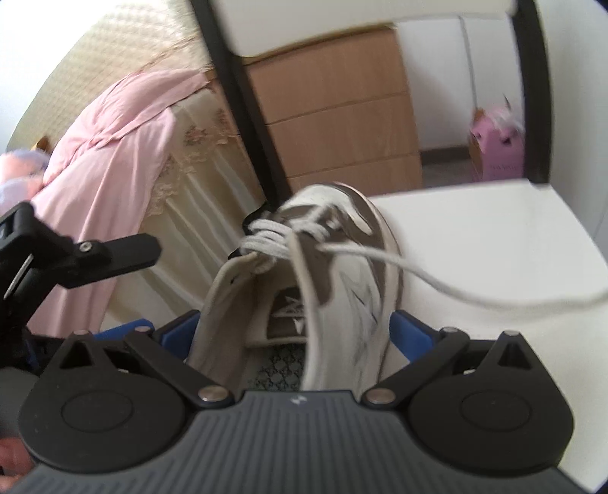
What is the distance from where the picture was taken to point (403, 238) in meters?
0.246

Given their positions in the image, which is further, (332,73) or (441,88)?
(441,88)

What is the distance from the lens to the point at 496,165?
0.560 metres

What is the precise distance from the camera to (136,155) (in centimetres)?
47.4

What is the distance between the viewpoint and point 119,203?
0.420 metres

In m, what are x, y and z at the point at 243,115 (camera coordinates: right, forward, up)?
(-0.058, 0.271, 0.136)

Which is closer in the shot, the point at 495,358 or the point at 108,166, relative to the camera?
the point at 495,358

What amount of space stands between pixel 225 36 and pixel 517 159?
675 mm

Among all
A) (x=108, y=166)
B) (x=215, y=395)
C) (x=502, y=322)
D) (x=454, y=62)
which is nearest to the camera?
(x=215, y=395)

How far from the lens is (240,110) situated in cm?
26.8

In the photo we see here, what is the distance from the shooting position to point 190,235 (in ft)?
1.941

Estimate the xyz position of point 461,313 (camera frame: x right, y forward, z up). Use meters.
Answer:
(0.115, 0.173, -0.048)

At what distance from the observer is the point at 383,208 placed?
0.285 metres

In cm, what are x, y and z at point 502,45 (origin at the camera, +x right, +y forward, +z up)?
(53.4, 45.2, 52.5)

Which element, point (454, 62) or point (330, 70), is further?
point (454, 62)

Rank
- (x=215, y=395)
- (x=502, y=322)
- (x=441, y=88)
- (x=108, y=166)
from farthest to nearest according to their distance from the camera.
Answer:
(x=441, y=88)
(x=108, y=166)
(x=502, y=322)
(x=215, y=395)

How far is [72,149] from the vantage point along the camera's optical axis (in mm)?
553

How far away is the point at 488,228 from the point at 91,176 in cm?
56.9

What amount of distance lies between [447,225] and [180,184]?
21.60 inches

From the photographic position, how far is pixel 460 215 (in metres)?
0.240

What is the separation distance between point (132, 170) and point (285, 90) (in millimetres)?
347

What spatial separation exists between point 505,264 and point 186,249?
57.8cm

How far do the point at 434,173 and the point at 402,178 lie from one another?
454 mm
